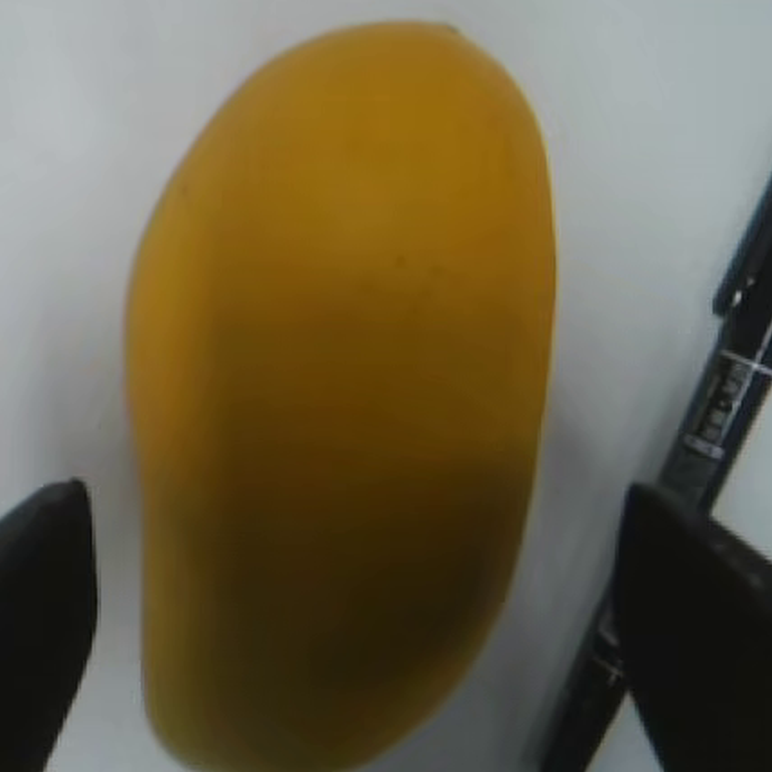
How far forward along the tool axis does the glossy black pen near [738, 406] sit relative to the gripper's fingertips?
About 43 millimetres.
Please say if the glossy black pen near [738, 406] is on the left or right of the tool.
Confirmed: right.
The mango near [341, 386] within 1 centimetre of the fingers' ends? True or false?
False.
